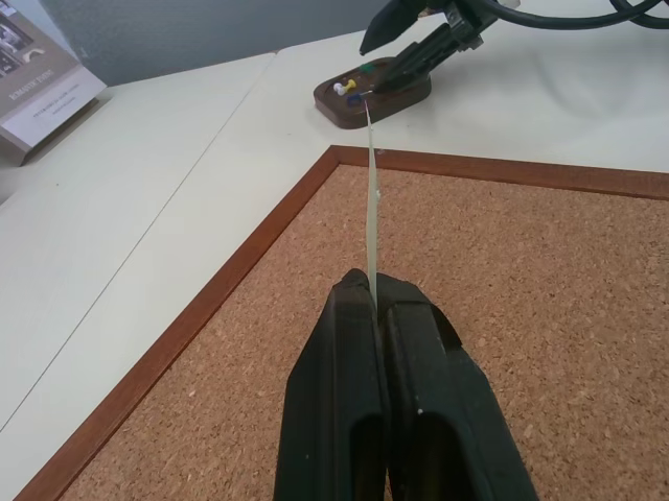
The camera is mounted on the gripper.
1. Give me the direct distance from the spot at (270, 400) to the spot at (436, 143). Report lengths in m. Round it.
0.20 m
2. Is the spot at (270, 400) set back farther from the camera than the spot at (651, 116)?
nope
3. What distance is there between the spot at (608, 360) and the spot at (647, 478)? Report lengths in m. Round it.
0.04 m
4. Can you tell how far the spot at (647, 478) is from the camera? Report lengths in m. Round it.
0.12 m
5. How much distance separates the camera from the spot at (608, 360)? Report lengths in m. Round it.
0.14 m
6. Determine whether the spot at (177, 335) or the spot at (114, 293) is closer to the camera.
the spot at (177, 335)
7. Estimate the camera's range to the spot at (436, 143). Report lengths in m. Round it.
0.28 m
